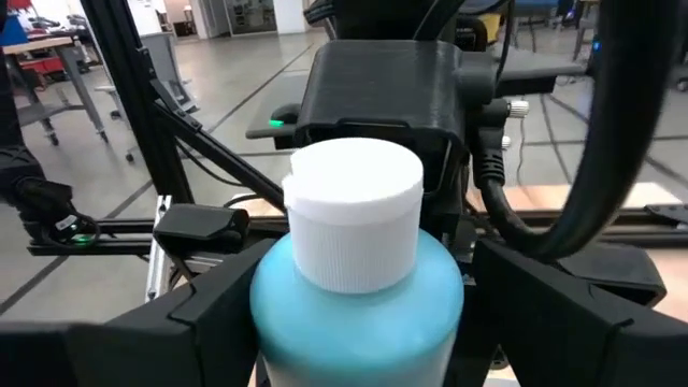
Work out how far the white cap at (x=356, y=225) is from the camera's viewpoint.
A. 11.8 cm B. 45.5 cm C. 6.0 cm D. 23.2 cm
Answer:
C
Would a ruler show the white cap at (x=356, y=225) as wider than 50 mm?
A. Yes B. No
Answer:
B
